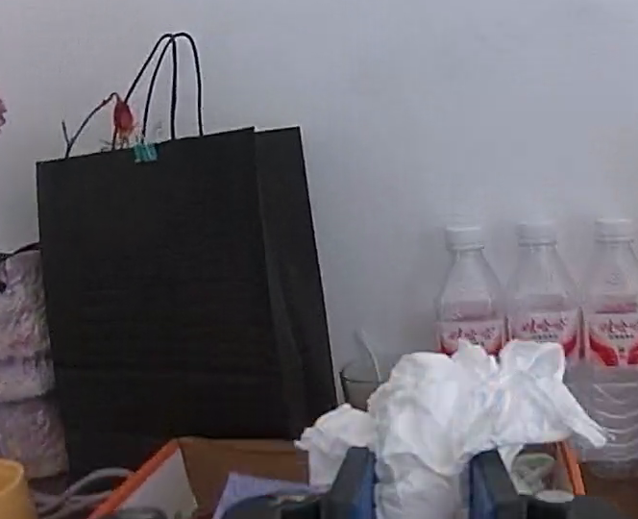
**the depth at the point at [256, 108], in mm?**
About 677 millimeters from the camera.

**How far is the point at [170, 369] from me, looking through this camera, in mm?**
I'd say 622 millimeters.

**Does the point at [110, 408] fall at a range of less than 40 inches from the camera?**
yes

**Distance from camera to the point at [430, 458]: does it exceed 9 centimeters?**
yes

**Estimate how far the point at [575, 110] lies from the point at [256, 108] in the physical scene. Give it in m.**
Estimated: 0.297 meters.

